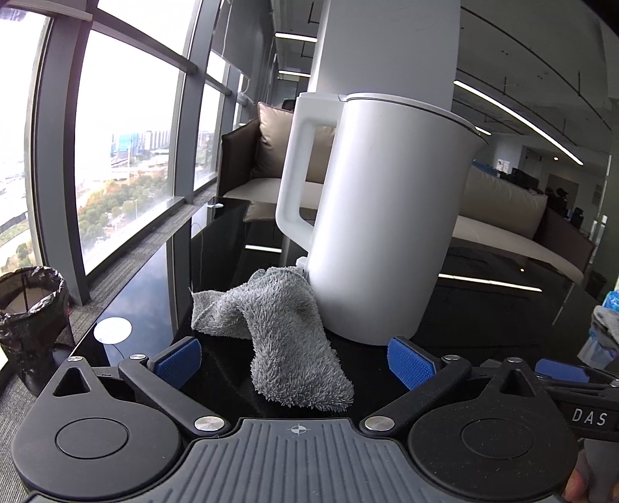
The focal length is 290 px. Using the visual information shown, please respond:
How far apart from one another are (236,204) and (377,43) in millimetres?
1605

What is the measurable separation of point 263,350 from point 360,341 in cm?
11.6

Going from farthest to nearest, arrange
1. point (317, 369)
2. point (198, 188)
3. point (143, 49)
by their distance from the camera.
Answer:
point (198, 188), point (143, 49), point (317, 369)

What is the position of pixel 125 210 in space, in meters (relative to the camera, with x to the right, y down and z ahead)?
(-0.996, -0.349, 1.438)

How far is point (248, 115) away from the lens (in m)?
4.369

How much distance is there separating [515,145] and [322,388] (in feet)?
27.026

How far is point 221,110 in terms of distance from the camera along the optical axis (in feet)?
9.991

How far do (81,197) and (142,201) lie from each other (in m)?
0.670

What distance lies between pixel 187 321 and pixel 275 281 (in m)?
0.098

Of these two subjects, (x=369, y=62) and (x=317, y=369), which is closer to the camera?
(x=317, y=369)

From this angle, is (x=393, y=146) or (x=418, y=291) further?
(x=418, y=291)

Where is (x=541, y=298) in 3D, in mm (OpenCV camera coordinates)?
(537, 60, 456)

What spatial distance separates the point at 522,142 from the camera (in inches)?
200.48

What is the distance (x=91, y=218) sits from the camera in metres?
1.092

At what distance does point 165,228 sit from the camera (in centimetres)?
167.3

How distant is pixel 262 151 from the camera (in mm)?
1384

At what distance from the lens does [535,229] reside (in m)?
1.475

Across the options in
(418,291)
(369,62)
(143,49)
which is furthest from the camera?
(369,62)

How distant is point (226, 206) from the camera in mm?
623

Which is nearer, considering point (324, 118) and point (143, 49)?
point (324, 118)

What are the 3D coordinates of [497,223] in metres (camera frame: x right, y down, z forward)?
(1.280, -0.302, 1.485)

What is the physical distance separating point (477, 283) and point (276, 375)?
0.446 m

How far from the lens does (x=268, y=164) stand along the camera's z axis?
140.2cm
